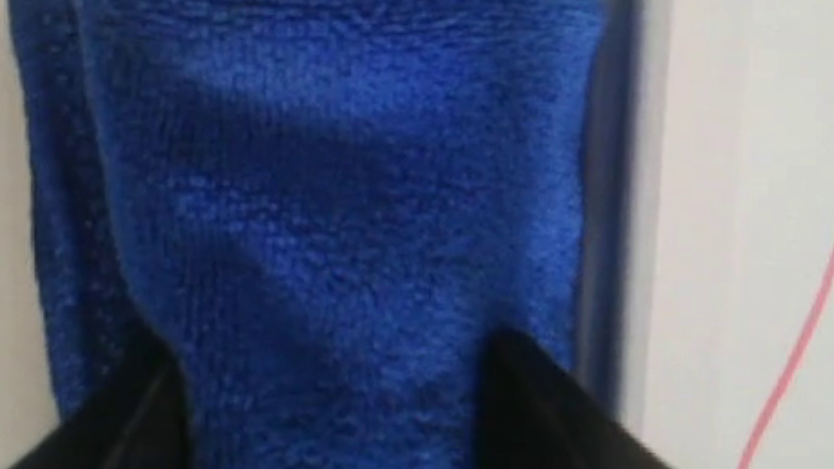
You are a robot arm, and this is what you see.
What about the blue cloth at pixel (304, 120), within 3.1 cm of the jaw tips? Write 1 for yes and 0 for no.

0

